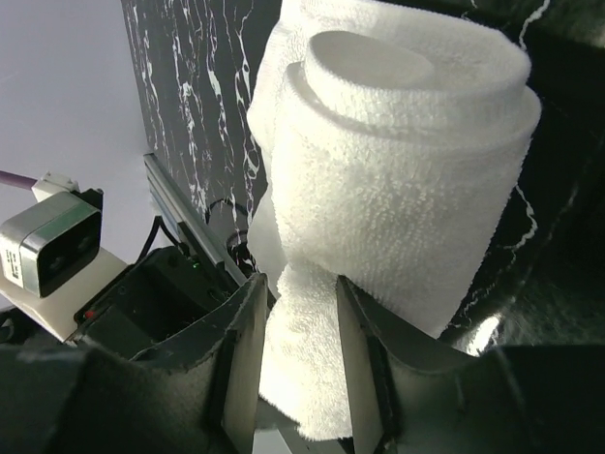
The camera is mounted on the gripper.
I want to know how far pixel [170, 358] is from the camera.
approximately 70 millimeters
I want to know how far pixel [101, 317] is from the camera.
approximately 199 millimeters
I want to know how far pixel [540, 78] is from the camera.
approximately 105 millimeters
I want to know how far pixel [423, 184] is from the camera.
approximately 104 millimeters
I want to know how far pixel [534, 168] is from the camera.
approximately 112 millimeters
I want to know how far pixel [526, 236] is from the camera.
approximately 120 millimeters
